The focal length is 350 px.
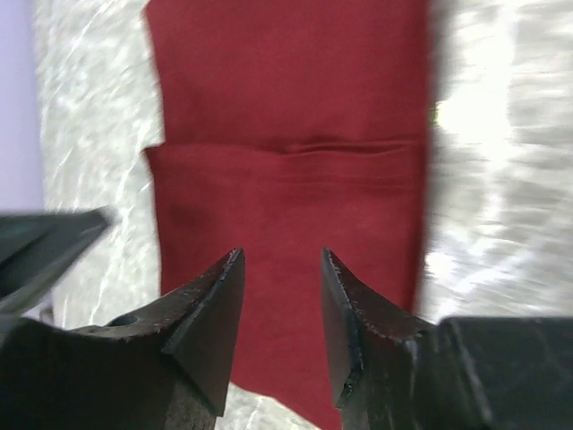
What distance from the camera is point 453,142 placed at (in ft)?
0.602

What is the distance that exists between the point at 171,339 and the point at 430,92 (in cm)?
17.8

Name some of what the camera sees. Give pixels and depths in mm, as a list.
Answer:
- cloth (286, 117): 234 mm

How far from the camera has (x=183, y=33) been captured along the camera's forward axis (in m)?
0.286

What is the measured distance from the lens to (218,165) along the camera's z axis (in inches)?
11.07

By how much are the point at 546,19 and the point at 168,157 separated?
27.7cm

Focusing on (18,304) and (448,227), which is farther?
(18,304)

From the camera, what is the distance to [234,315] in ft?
0.403

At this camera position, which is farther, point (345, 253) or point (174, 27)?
point (174, 27)

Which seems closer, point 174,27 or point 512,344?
point 512,344

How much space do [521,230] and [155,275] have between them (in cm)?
34.4

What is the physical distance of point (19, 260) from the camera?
223 mm

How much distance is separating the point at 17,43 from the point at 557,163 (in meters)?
0.646

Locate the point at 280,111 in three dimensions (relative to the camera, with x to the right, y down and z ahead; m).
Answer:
(-0.009, -0.068, 0.237)

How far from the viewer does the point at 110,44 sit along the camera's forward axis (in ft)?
1.194

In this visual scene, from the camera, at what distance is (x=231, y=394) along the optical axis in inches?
13.22

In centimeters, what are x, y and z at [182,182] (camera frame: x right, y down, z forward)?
(-9.9, -2.7, 31.3)

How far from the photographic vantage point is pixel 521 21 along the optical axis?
15.8 centimetres
